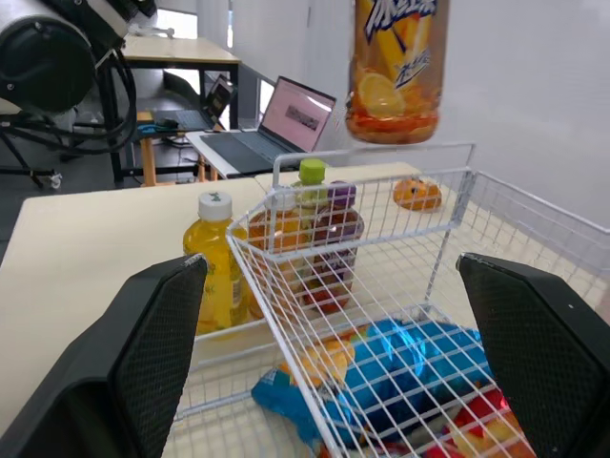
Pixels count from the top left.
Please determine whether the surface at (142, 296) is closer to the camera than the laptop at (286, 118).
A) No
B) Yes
B) Yes
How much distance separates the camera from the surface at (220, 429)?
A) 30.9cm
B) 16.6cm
A) 30.9cm
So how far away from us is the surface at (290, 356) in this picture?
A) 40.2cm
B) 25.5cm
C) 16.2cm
C) 16.2cm
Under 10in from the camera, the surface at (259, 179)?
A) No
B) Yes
A) No
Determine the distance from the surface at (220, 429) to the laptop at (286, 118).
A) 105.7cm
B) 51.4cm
A) 105.7cm
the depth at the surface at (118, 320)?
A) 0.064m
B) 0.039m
A) 0.064m
